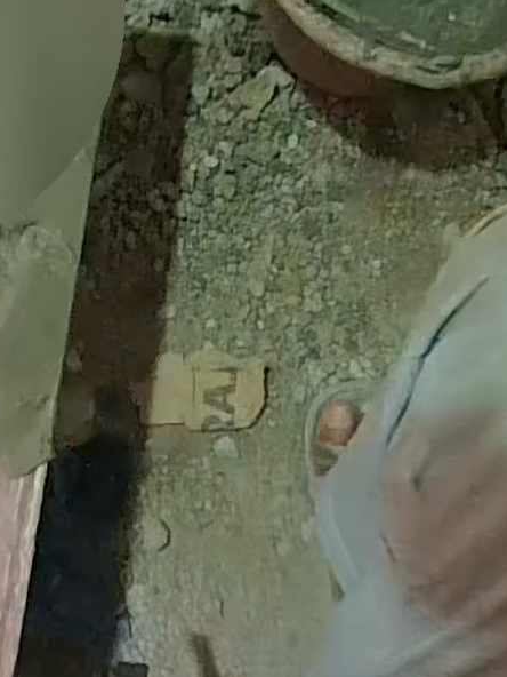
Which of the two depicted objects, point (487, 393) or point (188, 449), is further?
point (188, 449)

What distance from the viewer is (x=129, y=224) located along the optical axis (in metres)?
0.59

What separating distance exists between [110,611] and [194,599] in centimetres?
7.2

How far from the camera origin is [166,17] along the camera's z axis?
59.2 cm

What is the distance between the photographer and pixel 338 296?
64.5 centimetres

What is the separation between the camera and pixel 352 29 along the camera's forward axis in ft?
1.48

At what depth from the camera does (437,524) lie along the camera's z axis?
0.28 meters

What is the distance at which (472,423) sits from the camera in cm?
24.8

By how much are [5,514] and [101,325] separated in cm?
23.1

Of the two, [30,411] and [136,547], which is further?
[136,547]

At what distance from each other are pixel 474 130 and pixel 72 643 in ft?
1.88

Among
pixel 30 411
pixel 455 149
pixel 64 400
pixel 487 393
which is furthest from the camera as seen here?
pixel 455 149

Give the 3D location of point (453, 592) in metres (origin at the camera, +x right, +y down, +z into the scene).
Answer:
(0.077, 0.099, 0.284)

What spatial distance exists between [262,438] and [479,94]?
0.38 m

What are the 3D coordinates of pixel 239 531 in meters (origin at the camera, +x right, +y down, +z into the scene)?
(-0.014, 0.166, 0.613)

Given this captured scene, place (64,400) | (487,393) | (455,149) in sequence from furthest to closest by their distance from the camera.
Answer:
(455,149) > (64,400) > (487,393)

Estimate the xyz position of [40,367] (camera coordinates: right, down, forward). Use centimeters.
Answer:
(-12.0, 1.6, 38.3)

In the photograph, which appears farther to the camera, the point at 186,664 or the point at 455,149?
the point at 455,149

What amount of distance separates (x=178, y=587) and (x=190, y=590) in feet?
0.03

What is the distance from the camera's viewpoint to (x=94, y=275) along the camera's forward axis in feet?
1.93

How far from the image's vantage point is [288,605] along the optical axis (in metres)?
0.61

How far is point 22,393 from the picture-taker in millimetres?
382

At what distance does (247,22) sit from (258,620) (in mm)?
520
